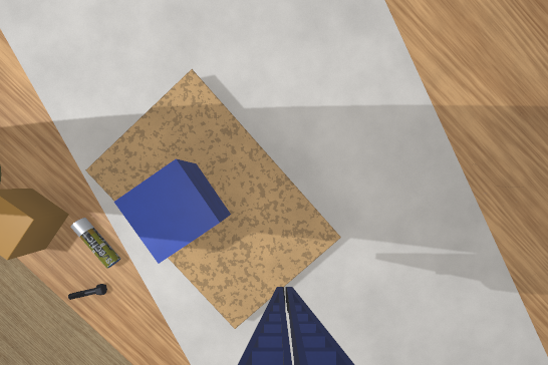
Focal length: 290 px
| gripper translation to the box at (244, 184) | 3.1 cm to the left, then 6.0 cm up, then 9.0 cm forward |
| the cube at (16, 222) left-right offset relative to the gripper | 21.3 cm to the left |
| alignment offset from the tool axis to the block at (172, 208) | 7.5 cm to the left, then 4.4 cm up |
| the bolt distance along gripper axis | 10.4 cm |
| the battery L-R distance from jaws | 16.7 cm to the left |
| forward gap from fingertips along the gripper's axis to the battery | 10.1 cm |
| the spot at pixel (175, 21) gripper-relative location | 9.3 cm to the left, then 20.3 cm up, then 11.4 cm forward |
